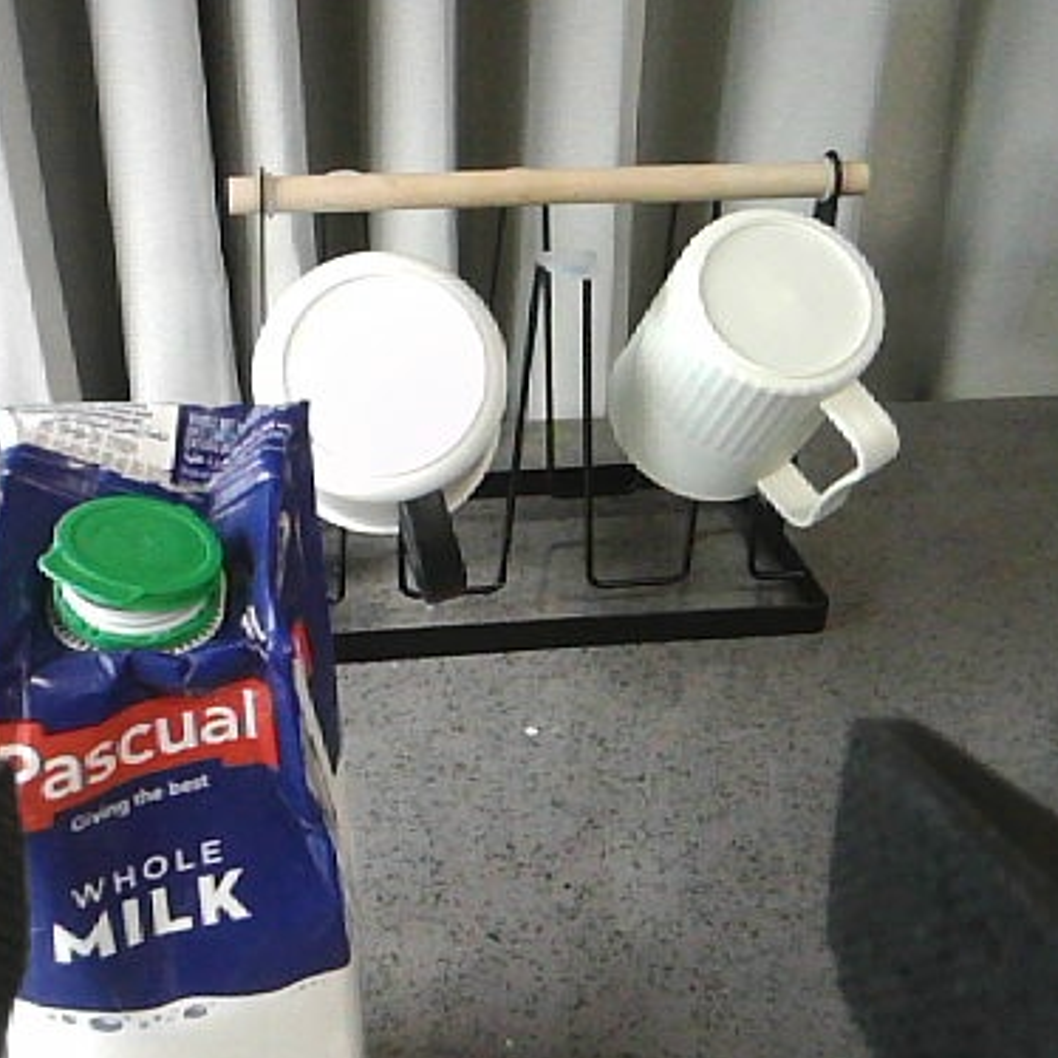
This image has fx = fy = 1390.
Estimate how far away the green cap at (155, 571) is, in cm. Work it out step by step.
Real span ≈ 3.0 cm
Edge pixels: (46, 571), (222, 571)
Apparent span = 222 − 46 = 176 px
Distance from the camera = focal length × real span / apparent span = 1390 × 3.0 / 176 = 23.7 cm
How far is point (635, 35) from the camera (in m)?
0.647
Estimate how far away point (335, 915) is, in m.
0.269
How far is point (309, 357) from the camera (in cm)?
46.3
